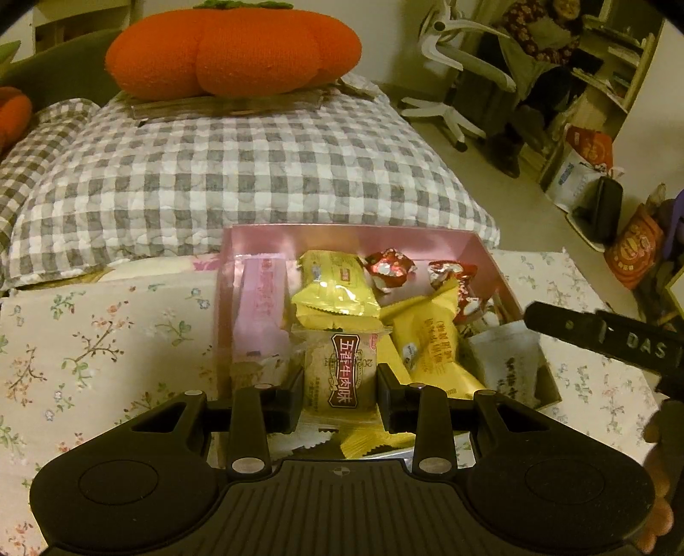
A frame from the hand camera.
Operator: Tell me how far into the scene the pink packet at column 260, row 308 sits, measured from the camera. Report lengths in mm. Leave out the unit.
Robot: 224
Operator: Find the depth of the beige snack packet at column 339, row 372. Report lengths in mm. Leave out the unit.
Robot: 140
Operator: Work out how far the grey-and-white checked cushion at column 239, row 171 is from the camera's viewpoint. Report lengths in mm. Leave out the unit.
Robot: 270
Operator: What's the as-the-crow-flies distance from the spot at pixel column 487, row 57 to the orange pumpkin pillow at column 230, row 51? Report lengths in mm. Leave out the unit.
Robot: 1553
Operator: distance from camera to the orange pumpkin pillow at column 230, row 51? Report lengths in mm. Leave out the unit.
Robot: 240
